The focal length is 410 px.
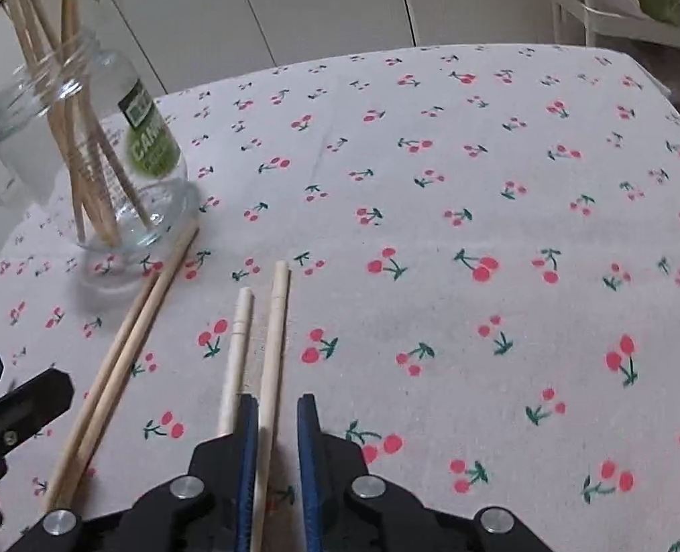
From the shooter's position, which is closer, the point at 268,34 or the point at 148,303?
the point at 148,303

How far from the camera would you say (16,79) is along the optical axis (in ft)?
0.414

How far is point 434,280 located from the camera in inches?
6.24

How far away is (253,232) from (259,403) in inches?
3.59

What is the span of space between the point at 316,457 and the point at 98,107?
0.555 ft

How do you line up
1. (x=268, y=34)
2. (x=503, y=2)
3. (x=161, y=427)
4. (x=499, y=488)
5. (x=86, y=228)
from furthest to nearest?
(x=268, y=34) → (x=503, y=2) → (x=86, y=228) → (x=161, y=427) → (x=499, y=488)

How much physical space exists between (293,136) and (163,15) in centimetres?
101.0

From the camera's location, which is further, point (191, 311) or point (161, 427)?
point (191, 311)

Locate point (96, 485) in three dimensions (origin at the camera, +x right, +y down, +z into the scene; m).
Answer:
(-0.096, 0.084, 0.129)

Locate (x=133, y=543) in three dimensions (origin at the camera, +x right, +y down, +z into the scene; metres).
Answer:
(-0.035, 0.048, 0.055)

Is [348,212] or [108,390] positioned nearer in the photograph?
[108,390]

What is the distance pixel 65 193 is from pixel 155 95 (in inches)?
47.03

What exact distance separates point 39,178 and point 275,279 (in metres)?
0.126

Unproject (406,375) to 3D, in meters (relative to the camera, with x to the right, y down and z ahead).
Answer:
(0.023, 0.034, 0.138)

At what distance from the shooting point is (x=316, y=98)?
267 millimetres

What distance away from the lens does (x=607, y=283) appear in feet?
0.453

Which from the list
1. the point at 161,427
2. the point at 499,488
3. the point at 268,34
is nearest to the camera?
the point at 499,488

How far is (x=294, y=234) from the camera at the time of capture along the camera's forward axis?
0.631 ft

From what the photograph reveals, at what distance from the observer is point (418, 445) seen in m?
0.121

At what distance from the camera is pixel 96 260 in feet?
0.714

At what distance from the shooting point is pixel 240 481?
0.081m

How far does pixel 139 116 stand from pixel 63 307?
0.393ft

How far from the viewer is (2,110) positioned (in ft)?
0.426
